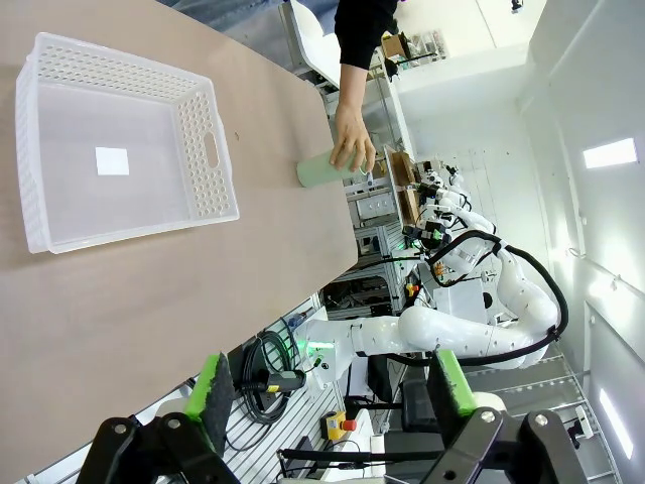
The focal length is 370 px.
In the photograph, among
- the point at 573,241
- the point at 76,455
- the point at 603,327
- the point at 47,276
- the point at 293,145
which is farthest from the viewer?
the point at 573,241

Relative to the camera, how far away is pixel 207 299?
507 mm

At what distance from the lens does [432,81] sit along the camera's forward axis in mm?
3842

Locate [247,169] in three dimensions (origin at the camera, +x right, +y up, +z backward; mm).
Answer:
(-140, 145, -664)

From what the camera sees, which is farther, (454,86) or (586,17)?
(454,86)

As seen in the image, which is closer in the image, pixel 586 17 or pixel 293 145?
pixel 293 145

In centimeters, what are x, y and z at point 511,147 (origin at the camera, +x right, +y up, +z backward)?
(247.7, 130.4, -422.8)

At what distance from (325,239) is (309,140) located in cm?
27.3

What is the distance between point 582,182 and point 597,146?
565 mm

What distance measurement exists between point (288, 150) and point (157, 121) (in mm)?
404

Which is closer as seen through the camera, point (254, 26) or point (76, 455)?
point (76, 455)

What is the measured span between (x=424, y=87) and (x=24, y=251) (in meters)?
4.36

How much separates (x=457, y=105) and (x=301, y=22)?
12.391 feet

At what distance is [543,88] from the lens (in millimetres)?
3297

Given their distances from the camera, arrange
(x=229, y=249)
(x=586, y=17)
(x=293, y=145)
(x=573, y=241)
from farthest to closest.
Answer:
(x=573, y=241) → (x=586, y=17) → (x=293, y=145) → (x=229, y=249)

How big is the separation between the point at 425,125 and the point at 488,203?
4.396 ft

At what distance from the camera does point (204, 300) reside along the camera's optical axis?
50.2 cm

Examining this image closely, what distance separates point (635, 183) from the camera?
6.319ft

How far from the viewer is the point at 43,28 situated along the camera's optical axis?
281 mm

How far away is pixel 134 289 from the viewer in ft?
1.29

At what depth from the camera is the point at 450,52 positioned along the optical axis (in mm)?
4324

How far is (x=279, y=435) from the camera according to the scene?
827mm

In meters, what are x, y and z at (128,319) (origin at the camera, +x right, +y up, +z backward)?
(-0.224, -0.083, -0.377)
